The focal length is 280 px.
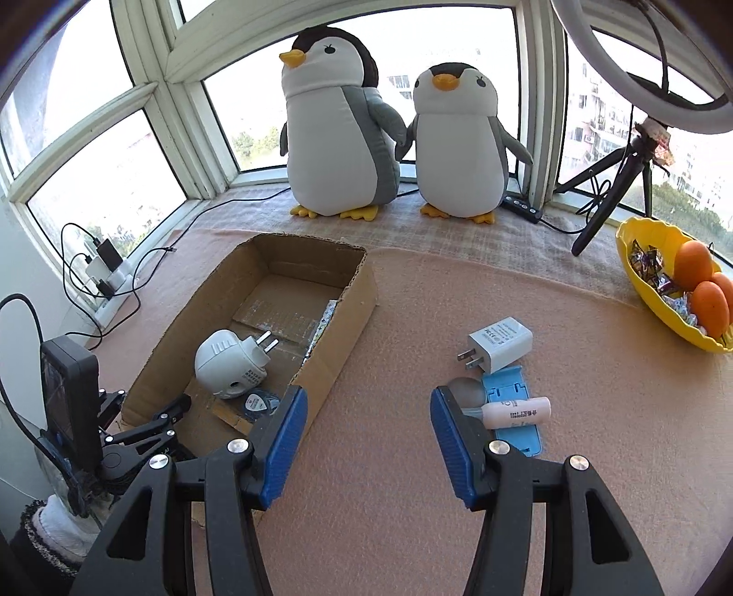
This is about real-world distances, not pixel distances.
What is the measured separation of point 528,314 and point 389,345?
143 mm

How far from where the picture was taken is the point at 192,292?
372mm

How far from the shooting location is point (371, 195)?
372 millimetres

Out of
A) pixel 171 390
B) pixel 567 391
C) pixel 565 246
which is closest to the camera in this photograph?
pixel 567 391

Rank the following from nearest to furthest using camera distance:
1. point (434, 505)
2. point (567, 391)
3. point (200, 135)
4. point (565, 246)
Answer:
point (434, 505) → point (567, 391) → point (565, 246) → point (200, 135)

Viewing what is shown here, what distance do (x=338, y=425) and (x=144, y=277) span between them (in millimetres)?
526

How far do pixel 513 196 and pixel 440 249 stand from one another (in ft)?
0.578

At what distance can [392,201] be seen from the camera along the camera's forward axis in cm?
41.5

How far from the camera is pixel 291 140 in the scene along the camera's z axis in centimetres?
34.3

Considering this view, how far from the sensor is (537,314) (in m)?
0.246

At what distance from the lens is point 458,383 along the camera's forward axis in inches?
8.72

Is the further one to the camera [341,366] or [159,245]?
[159,245]

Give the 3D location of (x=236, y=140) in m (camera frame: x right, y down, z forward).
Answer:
(-0.318, -0.430, 0.531)

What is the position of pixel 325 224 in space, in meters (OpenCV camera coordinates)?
(-0.063, -0.140, 0.402)

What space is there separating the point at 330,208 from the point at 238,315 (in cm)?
20.6

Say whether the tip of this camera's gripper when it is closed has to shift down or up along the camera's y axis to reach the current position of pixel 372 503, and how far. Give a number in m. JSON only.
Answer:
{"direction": "down", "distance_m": 0.099}

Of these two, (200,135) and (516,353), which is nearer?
(516,353)

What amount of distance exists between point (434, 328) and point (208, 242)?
435 mm

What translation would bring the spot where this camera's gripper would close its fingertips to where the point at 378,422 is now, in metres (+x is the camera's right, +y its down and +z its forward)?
(0.007, 0.045, 0.087)

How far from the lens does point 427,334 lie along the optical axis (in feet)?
0.845

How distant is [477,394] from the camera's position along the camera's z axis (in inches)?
8.28

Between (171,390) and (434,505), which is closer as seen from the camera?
(434,505)

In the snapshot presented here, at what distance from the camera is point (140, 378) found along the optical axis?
0.212 meters

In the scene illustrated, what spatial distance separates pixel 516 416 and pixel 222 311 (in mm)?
309

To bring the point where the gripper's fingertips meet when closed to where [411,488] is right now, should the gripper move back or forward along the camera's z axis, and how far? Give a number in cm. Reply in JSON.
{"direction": "forward", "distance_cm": 5.1}

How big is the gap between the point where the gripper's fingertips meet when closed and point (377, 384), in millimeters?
109

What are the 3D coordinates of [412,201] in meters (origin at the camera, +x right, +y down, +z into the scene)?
(0.068, -0.180, 0.405)
